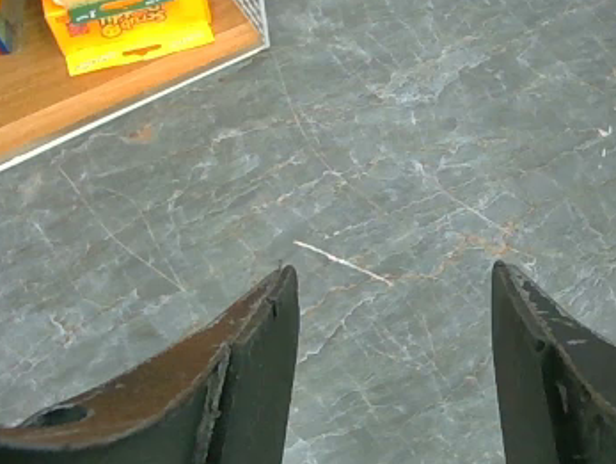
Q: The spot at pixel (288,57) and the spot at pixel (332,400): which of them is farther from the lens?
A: the spot at pixel (288,57)
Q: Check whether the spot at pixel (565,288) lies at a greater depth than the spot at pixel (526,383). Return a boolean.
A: true
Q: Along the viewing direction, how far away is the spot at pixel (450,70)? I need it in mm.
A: 515 mm
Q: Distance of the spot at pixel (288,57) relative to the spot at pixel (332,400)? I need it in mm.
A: 255 mm
